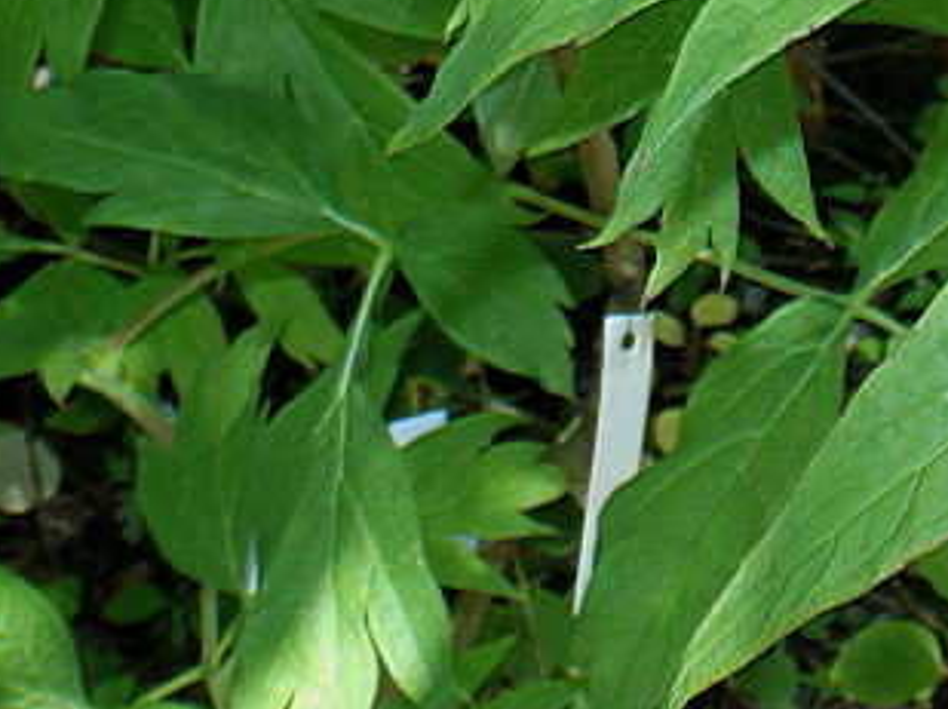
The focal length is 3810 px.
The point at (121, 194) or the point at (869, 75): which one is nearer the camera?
The point at (121, 194)

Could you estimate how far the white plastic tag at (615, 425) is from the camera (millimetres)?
About 1068 mm

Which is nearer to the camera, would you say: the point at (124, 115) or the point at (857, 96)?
The point at (124, 115)

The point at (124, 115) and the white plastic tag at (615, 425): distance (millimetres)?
About 163 mm

